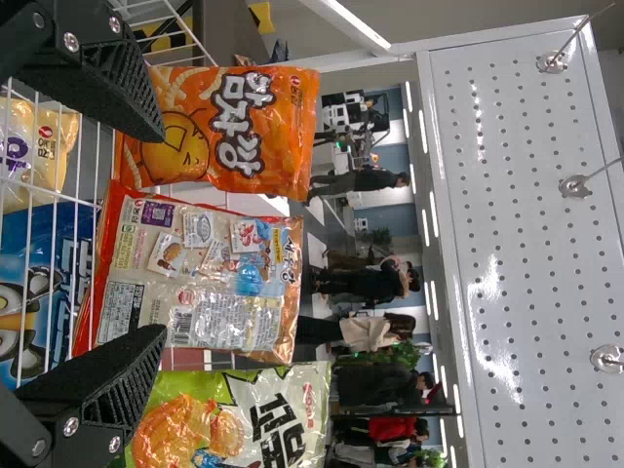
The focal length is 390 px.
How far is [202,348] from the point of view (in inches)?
15.14

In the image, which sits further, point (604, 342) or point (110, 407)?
point (604, 342)

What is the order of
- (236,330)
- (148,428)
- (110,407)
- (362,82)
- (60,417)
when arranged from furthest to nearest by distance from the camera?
1. (362,82)
2. (236,330)
3. (148,428)
4. (110,407)
5. (60,417)

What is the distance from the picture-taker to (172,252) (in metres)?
0.382

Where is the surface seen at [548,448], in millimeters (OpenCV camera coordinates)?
(223, 209, 365)

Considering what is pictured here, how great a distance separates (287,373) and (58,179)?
383 millimetres

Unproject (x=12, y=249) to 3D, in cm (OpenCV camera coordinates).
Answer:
(-32.5, 1.9, 40.6)

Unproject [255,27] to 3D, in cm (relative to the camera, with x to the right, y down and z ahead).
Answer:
(-26.5, -89.9, 167.7)

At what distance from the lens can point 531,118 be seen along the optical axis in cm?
41.7

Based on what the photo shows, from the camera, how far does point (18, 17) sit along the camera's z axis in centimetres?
8.2

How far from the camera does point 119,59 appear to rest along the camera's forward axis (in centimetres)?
11.5

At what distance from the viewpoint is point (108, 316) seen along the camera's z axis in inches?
14.29

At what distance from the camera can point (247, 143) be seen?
413mm

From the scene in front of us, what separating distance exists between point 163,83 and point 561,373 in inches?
19.86

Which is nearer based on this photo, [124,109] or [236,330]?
[124,109]

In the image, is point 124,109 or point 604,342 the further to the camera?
point 604,342

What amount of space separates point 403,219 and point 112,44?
6.460m

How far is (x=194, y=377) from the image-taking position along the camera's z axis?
376mm

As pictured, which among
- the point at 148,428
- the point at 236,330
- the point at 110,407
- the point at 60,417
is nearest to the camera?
the point at 60,417

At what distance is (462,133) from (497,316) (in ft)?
0.661

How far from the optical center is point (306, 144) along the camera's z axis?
434 mm

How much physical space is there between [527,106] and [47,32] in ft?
1.486

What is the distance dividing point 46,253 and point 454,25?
1.996m
